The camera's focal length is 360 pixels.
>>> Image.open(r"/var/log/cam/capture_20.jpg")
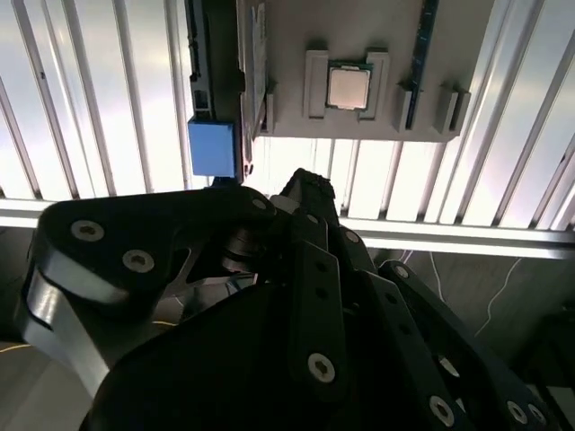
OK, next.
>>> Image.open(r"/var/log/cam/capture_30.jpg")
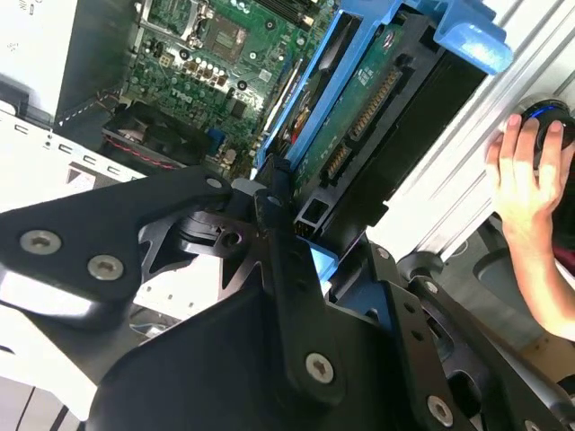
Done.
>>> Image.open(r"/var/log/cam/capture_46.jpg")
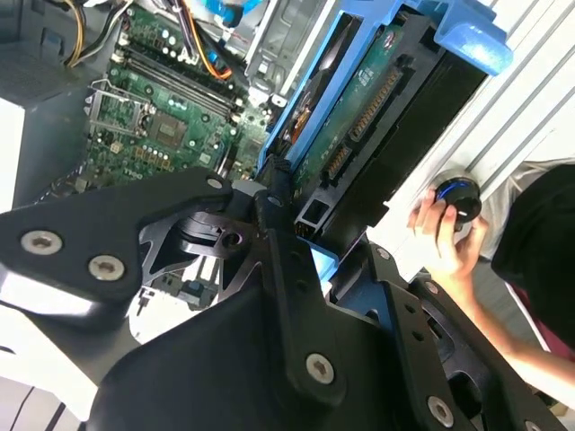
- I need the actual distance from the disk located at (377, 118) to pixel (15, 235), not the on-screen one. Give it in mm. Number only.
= 94
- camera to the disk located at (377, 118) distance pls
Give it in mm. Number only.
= 108
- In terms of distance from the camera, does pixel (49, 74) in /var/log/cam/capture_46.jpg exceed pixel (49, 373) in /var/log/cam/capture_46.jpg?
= yep
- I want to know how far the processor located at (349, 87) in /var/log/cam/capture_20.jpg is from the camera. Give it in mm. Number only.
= 286
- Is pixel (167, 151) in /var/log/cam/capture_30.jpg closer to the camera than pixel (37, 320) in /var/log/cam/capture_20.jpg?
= nope
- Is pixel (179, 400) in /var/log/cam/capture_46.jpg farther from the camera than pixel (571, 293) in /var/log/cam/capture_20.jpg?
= nope
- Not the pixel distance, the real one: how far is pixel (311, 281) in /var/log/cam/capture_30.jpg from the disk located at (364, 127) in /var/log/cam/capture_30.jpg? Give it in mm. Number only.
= 52
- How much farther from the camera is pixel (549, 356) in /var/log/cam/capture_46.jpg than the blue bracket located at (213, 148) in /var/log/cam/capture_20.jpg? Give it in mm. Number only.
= 461
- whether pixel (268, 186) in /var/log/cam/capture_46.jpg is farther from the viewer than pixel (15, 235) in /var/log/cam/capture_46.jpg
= yep
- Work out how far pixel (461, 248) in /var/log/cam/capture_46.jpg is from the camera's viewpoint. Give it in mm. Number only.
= 517
